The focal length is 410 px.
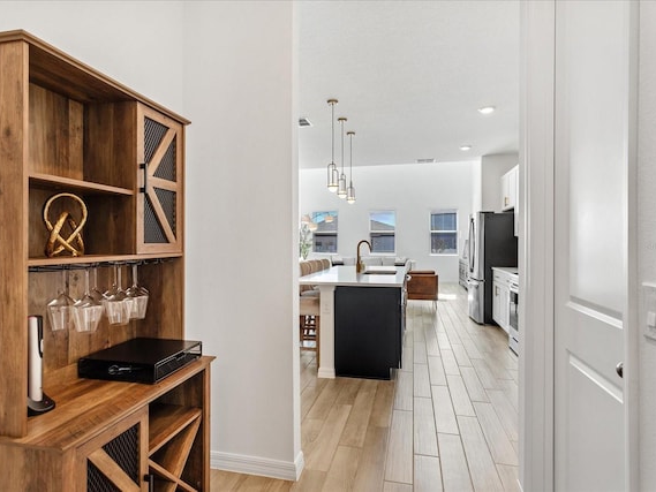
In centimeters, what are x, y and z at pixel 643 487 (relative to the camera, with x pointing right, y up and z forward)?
(67, -51, 88)

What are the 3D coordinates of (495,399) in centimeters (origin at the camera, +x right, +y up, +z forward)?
(131, -120, 322)

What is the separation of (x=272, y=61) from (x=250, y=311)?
1.30 m

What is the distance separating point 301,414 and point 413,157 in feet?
20.3

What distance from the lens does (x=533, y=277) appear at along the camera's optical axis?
1747 mm

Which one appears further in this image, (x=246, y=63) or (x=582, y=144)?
(x=246, y=63)

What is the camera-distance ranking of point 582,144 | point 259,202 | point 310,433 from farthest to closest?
1. point 310,433
2. point 259,202
3. point 582,144

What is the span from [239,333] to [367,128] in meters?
4.42

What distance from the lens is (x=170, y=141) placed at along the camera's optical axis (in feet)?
5.67

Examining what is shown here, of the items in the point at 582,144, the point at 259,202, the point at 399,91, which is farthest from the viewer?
the point at 399,91

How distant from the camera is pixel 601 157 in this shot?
1.30 meters

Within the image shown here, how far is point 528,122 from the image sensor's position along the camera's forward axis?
5.87ft

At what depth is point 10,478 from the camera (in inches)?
41.0

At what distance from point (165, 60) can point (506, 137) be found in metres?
5.60

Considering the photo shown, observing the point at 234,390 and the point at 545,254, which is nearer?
the point at 545,254

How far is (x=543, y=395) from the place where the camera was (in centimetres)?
175

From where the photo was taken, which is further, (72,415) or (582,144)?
(582,144)

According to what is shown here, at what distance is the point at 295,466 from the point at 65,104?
194cm

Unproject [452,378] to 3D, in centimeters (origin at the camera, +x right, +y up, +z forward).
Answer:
(112, -120, 372)

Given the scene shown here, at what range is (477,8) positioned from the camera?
2801 millimetres

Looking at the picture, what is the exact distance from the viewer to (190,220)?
87.2 inches

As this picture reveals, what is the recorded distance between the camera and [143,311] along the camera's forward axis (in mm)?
1659

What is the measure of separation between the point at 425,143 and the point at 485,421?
502 cm
